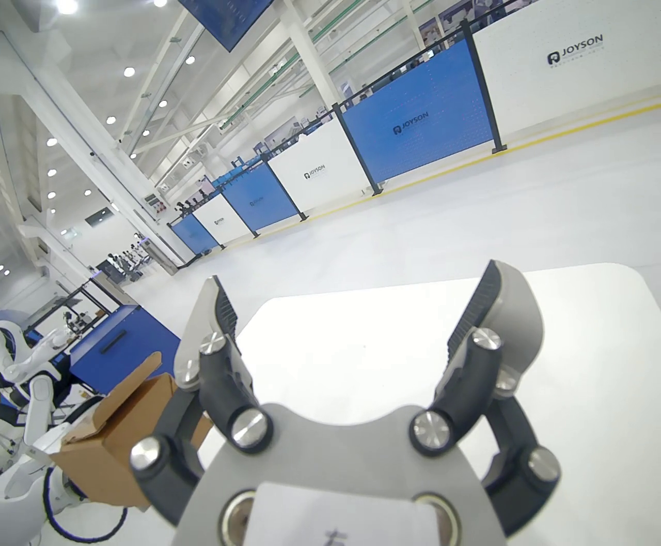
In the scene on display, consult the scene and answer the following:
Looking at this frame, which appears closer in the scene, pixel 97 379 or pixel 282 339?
pixel 282 339

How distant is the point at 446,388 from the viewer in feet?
0.23

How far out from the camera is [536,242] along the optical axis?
141.4 cm

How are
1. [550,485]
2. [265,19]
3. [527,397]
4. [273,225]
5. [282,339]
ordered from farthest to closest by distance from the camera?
[273,225]
[265,19]
[282,339]
[527,397]
[550,485]

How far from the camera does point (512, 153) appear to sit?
244.0 centimetres

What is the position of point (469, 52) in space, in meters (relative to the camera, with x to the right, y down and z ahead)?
(1.157, -1.861, 2.105)

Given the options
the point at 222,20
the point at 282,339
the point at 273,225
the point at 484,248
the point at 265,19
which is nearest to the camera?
the point at 282,339

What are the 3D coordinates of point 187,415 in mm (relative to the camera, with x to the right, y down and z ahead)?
(-47, 47, 73)

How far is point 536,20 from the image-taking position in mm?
1765

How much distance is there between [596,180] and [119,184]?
657.8 cm

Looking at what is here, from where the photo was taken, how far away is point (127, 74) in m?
3.69

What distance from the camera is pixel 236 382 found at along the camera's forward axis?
0.07 metres

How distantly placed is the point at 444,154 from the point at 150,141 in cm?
604.0

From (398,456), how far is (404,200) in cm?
298.7

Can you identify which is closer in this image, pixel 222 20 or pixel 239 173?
pixel 222 20

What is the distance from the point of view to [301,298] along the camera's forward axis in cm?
83.9

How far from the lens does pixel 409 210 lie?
2.57m

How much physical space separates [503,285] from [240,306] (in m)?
2.92

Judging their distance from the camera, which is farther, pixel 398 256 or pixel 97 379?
pixel 398 256

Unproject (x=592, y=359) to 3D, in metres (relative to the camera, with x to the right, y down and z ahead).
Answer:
(0.349, 0.134, 0.325)

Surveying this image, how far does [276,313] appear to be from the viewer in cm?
83.8

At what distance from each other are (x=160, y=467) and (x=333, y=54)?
15.483 ft

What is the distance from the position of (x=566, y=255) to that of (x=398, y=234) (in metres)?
1.22
